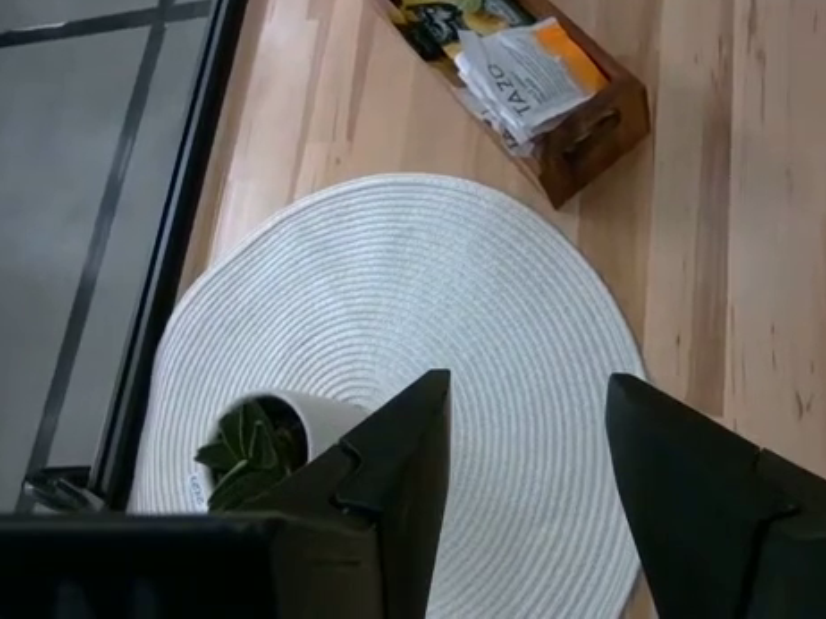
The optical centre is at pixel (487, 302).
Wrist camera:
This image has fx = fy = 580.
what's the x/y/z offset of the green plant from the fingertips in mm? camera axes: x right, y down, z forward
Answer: (-131, 59, 192)
